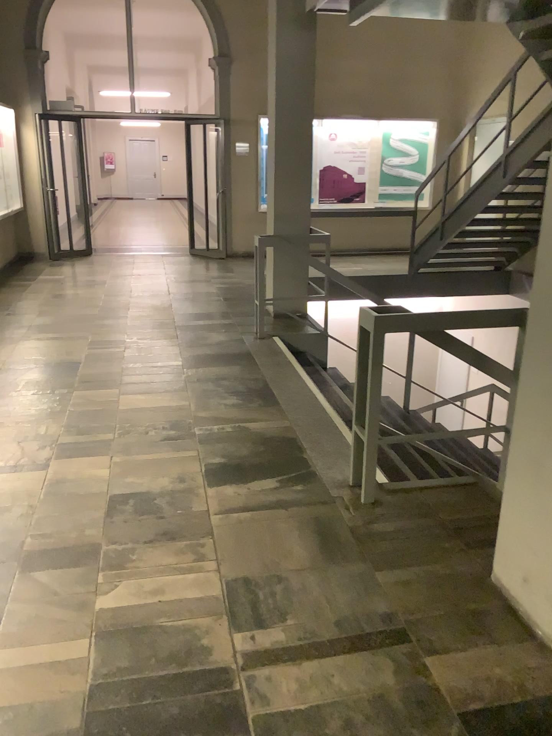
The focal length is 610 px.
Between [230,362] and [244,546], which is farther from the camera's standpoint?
[230,362]

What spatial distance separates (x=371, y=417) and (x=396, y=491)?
44 cm

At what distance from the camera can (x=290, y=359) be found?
16.1 feet

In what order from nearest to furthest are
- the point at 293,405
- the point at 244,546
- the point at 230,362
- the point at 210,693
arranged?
1. the point at 210,693
2. the point at 244,546
3. the point at 293,405
4. the point at 230,362

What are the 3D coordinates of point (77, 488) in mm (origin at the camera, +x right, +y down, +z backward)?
(-933, 610, -2891)

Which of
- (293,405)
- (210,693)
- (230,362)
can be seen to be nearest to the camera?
(210,693)

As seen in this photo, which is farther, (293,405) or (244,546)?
(293,405)

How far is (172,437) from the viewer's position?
3.46m

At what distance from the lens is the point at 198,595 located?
2193 mm

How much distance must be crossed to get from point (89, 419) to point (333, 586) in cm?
200

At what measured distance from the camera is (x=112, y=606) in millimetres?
2125

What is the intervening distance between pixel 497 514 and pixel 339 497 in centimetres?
75

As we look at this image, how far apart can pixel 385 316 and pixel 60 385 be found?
252 cm

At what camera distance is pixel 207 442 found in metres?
3.40

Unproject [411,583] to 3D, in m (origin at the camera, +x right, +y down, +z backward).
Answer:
(0.51, 0.83, -2.28)

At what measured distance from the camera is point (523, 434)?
204cm

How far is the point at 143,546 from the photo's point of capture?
8.11ft

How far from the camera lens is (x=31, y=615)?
2076mm

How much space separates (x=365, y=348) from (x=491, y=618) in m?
1.16

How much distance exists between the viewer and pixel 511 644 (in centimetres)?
199

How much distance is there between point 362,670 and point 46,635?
3.36ft

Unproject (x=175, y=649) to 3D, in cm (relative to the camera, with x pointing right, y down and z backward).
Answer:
(-32, 92, -195)
